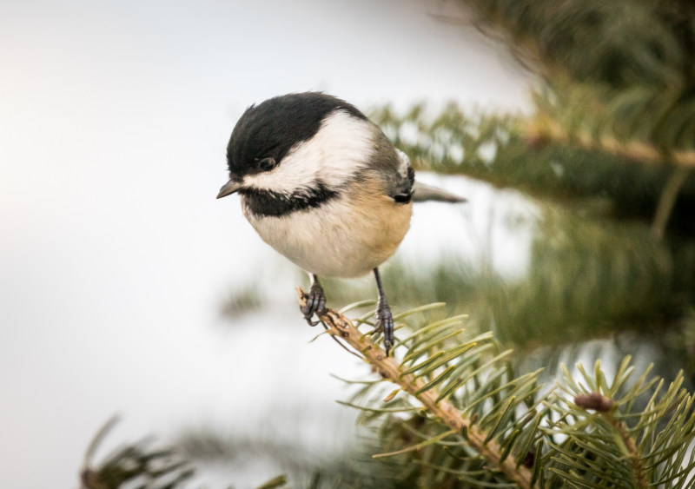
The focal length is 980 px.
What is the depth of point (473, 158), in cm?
35.2
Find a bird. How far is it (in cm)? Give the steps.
Location: (324, 190)
Edges: (261, 104), (392, 346)
Span in the image = √((392 - 261)² + (346 - 104)²) = 275 px
Real span ≈ 8.6 cm
Distance = focal length × real span / span in the image = 980 × 8.6 / 275 = 30.6 cm
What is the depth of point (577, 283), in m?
0.358
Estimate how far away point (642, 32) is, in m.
0.388
